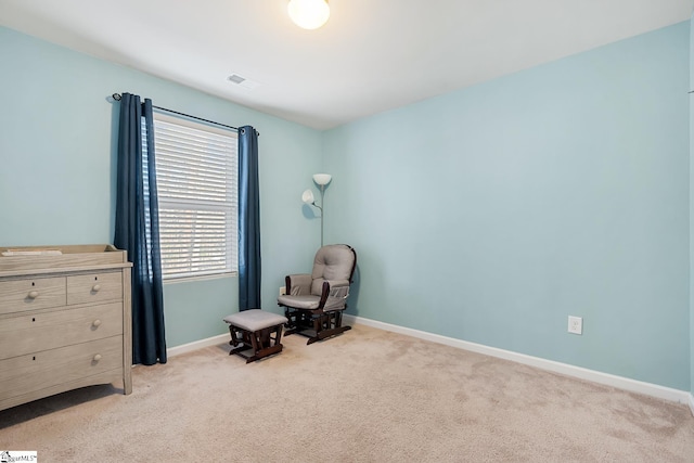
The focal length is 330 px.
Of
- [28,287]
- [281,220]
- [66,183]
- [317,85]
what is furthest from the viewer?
[281,220]

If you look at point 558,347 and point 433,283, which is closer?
point 558,347

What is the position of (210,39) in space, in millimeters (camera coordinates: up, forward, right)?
(1326, 2273, -940)

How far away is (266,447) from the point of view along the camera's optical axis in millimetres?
1646

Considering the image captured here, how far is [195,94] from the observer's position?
309cm

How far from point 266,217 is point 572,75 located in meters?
3.03

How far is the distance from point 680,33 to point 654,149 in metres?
0.73

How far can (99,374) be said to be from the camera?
2053 mm

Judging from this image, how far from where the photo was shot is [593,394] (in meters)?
2.21

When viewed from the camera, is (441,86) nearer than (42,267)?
No

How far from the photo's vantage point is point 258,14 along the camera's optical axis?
2.01m

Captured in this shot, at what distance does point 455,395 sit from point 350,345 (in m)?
1.19

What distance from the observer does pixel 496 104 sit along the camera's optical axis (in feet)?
9.43

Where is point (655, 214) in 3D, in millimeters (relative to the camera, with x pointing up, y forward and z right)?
(115, 2180, 2043)

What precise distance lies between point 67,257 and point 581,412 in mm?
3208

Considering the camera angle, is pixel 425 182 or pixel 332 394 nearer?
pixel 332 394

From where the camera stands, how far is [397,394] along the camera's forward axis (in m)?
2.20

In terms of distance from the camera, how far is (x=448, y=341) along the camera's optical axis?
315 cm

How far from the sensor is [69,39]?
7.45 feet

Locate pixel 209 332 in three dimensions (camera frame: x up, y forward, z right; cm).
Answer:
(-97, 316, -132)

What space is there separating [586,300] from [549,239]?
510 mm

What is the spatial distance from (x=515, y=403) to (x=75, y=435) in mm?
2515

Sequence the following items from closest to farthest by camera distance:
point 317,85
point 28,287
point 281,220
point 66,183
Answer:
point 28,287, point 66,183, point 317,85, point 281,220
